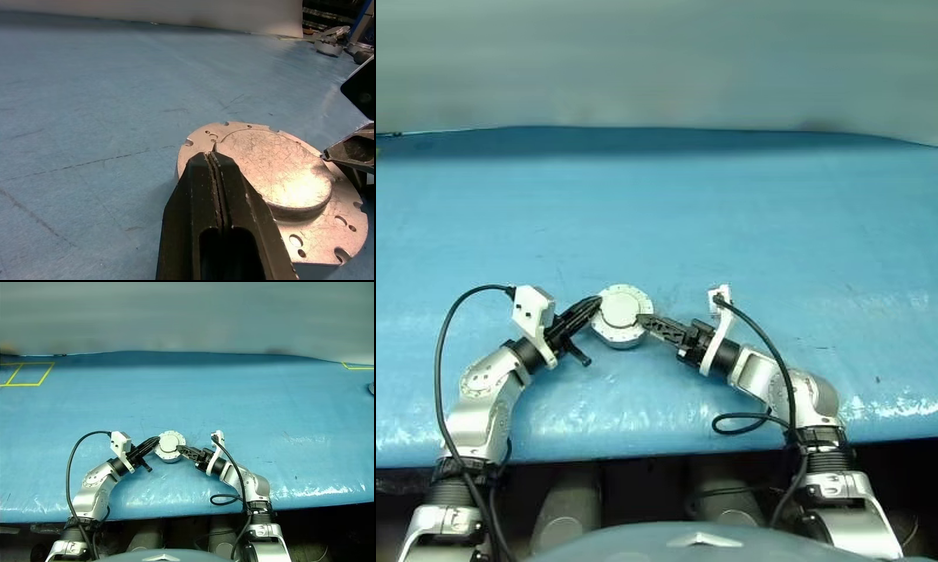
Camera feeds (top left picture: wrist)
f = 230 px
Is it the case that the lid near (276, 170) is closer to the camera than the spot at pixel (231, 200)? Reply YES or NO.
NO
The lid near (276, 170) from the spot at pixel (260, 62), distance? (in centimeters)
Estimated: 42.0 cm.
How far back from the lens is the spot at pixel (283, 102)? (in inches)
About 12.4 in.
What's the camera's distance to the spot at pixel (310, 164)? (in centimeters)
It's about 12.7 cm away.
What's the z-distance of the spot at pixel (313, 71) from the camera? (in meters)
Somewhere near 0.510 m.
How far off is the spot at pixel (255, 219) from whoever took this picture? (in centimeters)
About 6.2 cm.
